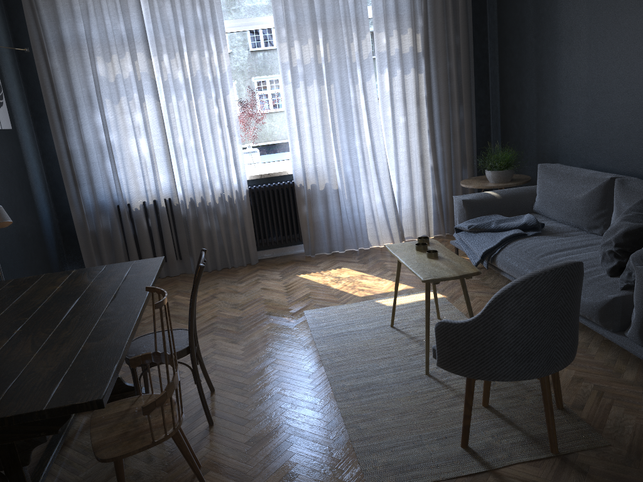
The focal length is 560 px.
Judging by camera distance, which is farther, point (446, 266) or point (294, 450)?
point (446, 266)

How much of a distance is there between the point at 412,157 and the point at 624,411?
10.9ft

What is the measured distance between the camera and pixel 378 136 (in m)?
5.23

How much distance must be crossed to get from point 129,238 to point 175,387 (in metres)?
3.38

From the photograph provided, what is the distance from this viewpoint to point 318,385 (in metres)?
2.98

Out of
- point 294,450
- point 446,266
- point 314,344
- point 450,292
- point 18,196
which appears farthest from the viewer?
point 18,196

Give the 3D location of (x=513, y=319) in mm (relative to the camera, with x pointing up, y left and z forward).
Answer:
(-256, -705, 2039)

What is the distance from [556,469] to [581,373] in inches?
31.3

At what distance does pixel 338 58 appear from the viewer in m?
5.02

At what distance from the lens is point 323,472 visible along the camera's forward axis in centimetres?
229

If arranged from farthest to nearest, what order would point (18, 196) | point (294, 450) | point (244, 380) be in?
point (18, 196) > point (244, 380) > point (294, 450)

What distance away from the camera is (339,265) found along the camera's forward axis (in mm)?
5018

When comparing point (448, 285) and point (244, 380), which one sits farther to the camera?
point (448, 285)

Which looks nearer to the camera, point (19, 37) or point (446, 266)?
point (446, 266)

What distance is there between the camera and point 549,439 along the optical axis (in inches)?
88.0

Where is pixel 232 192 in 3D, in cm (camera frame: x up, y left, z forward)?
(53, 82, 513)

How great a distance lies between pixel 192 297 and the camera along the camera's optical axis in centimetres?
259

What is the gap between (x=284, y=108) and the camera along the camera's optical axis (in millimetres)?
5453

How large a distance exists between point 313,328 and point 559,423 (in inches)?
67.4

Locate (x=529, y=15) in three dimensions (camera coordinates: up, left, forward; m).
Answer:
(1.95, -1.73, 4.63)

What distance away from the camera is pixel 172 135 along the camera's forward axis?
16.2ft

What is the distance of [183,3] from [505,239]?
10.7 ft

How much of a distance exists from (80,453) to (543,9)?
4.46m
